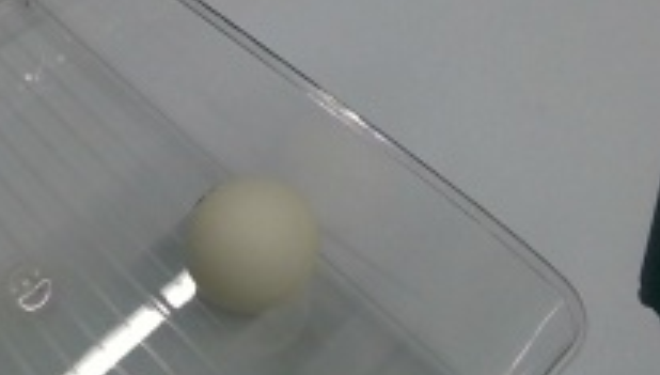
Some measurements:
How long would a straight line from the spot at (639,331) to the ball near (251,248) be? Approximately 12.9 cm
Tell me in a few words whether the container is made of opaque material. No, it's see-through.
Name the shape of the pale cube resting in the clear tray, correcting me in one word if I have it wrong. Sphere
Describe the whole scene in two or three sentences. A pale, off-white ball sits in a clear plastic container with a ridged bottom. The container rests on a plain grey surface, and a bright reflection shows near the ball. Part of a dark object is visible at the right edge of the photo.
